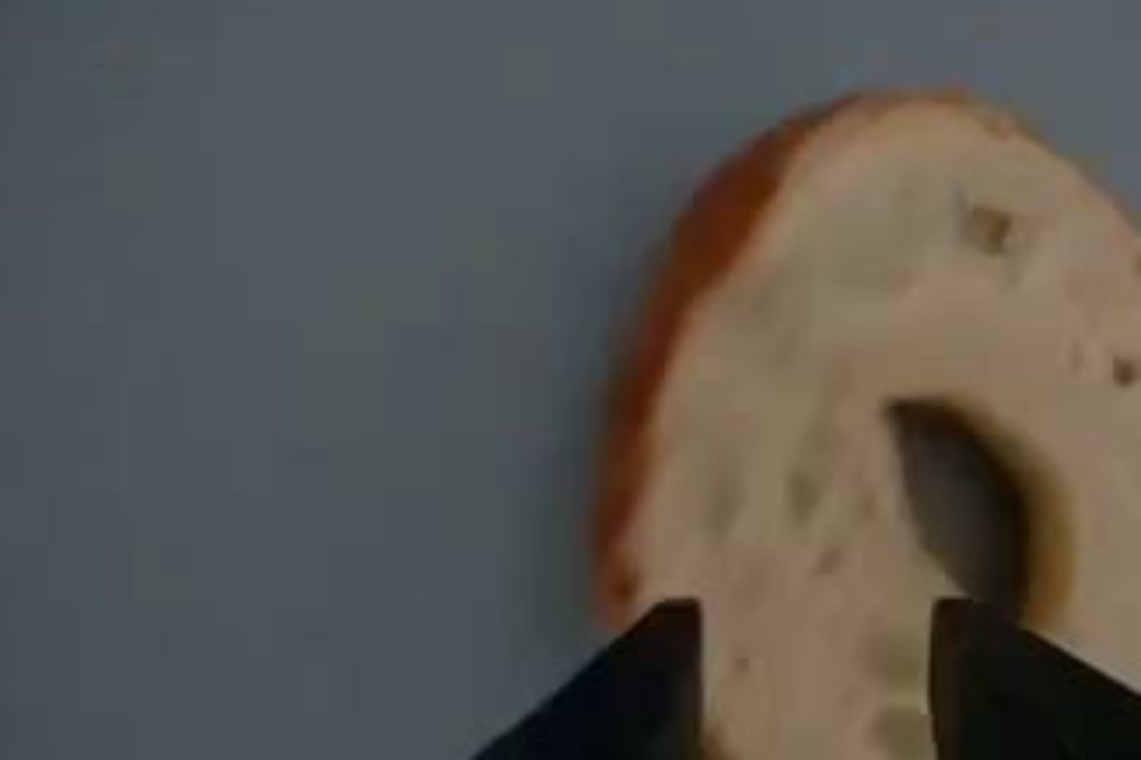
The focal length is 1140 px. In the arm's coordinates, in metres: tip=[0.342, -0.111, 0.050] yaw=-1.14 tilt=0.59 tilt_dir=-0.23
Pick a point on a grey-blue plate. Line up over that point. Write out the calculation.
Grey-blue plate: pixel (127, 341)
Spot straight below the gripper: (720, 641)
Error right in the image ≈ -0.067 m
Error up in the image ≈ 0.035 m
Image right, in the arm's axes = (cos(yaw), sin(yaw)) = (cos(-1.14), sin(-1.14)) = (0.418, -0.909)
Image up, in the arm's axes = (-sin(yaw), cos(yaw)) = (0.909, 0.418)
Move = error right × image right + error up × image up = -0.067 × (0.418, -0.909) + 0.035 × (0.909, 0.418) = (0.004, 0.076) m
Goal = tip + move = (0.342, -0.111) + (0.004, 0.076) = (0.346, -0.035) m
Distance to move = √(0.004² + 0.076²) = 0.076 m
Already lined up (within 0.02 m)? 0.076 ≥ 0.02, so no
